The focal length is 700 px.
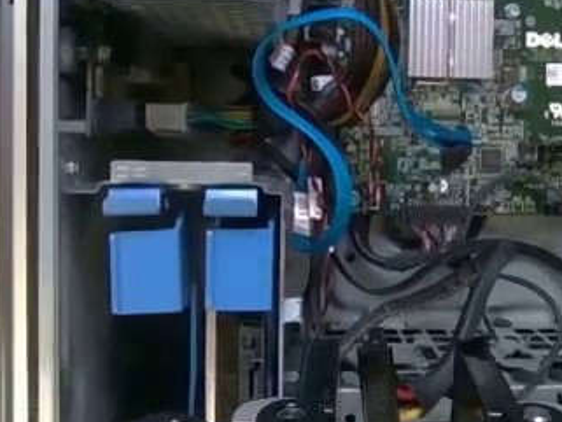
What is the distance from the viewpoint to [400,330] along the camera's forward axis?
0.37 meters

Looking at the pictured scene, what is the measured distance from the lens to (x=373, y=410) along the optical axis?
16.9 cm

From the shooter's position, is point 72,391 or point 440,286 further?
point 440,286

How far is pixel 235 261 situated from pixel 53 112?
71mm

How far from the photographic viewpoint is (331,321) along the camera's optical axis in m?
0.37

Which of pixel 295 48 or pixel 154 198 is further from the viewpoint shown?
pixel 295 48

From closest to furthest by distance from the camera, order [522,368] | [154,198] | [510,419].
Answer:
1. [510,419]
2. [154,198]
3. [522,368]

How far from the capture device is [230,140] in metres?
0.31

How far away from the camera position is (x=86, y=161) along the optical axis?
0.773 feet

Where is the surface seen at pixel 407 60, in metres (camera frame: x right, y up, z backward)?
(0.064, 0.077, -0.345)

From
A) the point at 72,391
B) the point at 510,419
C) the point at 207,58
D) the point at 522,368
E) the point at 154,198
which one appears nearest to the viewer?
the point at 510,419

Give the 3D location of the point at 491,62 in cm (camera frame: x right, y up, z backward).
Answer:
(10.7, 7.6, -34.3)

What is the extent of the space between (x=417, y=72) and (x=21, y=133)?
0.676 ft

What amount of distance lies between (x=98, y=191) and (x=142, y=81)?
5.8cm

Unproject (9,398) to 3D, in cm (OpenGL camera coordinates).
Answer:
(-14.0, -9.7, -38.1)

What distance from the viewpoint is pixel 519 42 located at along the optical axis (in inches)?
13.69

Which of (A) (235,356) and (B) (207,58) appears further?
(B) (207,58)

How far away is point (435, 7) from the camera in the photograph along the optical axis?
0.34m

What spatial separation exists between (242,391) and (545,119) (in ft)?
0.72

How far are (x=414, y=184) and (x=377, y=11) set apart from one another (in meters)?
0.11

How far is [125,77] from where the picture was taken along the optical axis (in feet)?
0.81

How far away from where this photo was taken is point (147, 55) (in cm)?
26.9
